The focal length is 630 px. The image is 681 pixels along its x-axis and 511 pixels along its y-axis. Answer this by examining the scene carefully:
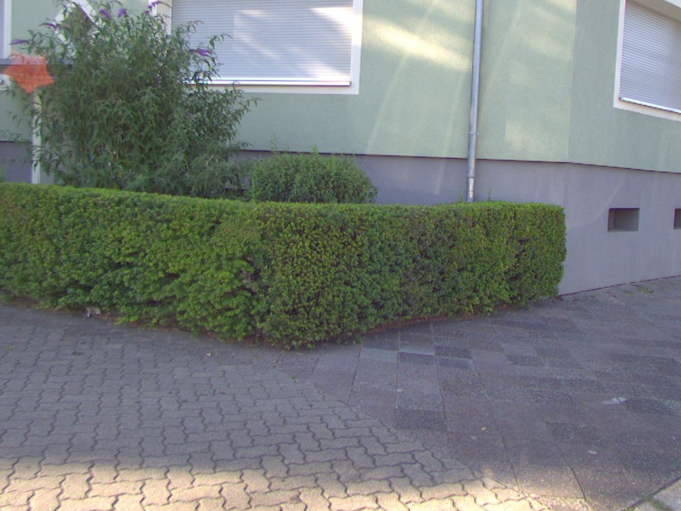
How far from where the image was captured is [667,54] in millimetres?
9411

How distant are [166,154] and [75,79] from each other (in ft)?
6.16

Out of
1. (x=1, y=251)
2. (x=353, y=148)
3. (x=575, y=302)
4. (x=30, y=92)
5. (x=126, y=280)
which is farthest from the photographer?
(x=575, y=302)

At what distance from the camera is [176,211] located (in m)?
4.95

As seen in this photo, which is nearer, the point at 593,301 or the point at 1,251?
the point at 1,251

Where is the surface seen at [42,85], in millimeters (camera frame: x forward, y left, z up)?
(6209, 2963, 1625)

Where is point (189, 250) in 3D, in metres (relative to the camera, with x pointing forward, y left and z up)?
(4.94, 1.17, 0.04)

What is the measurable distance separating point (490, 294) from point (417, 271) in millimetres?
1223

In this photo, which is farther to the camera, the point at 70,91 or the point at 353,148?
the point at 353,148

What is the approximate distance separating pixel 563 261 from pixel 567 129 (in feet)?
5.00

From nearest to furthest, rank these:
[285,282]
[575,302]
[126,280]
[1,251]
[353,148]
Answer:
1. [285,282]
2. [126,280]
3. [1,251]
4. [353,148]
5. [575,302]

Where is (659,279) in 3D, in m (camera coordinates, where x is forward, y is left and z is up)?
(9.16, -4.64, -0.33)

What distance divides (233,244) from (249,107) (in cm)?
301

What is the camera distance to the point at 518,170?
7.73 m

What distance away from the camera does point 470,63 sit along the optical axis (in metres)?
7.68

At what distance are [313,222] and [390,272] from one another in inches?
36.4

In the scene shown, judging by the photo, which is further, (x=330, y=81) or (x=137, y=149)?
(x=330, y=81)

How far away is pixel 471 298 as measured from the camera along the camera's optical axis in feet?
20.9

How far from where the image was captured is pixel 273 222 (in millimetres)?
4797

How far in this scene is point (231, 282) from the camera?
493 centimetres

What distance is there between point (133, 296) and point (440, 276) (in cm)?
302

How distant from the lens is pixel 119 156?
248 inches

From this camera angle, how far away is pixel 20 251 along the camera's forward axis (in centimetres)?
548
